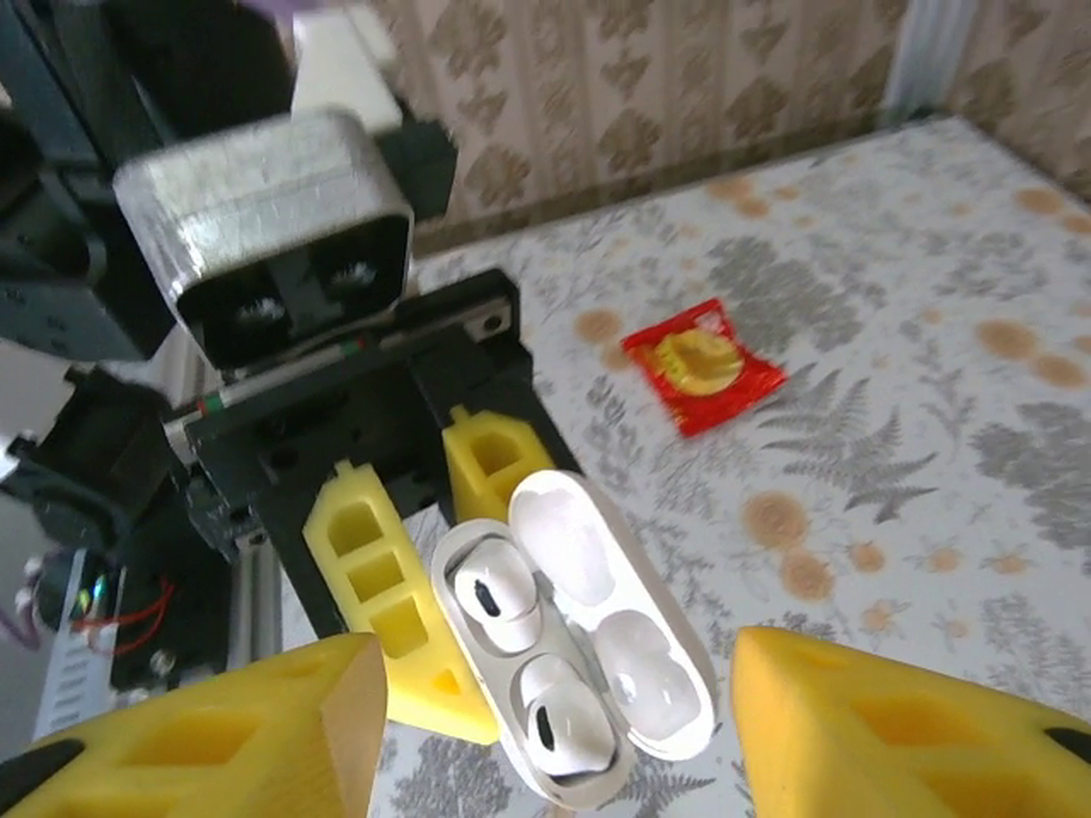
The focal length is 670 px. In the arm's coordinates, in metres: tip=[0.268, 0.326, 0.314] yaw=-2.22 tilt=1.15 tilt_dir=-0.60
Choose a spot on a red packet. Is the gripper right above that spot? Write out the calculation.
Red packet: at (703, 367)
Spot straight below the gripper: (581, 735)
Gap right in the image ≈ 0.084 m
Gap up in the image ≈ 0.306 m
Image right, in the arm's axes = (cos(yaw), sin(yaw)) = (cos(-2.22), sin(-2.22)) = (-0.605, -0.797)
Image up, in the arm's axes = (-sin(yaw), cos(yaw)) = (0.797, -0.605)
Move = gap right * image right + gap up * image up = 0.084 * (-0.605, -0.797) + 0.306 * (0.797, -0.605) = (0.193, -0.252) m
New position = tip + move = (0.268, 0.326) + (0.193, -0.252) = (0.461, 0.074) m
Length of the move = sqrt(0.193^2 + (-0.252)^2) = 0.317 m
Lined up (within 0.02 m)? 0.317 >= 0.02, so no
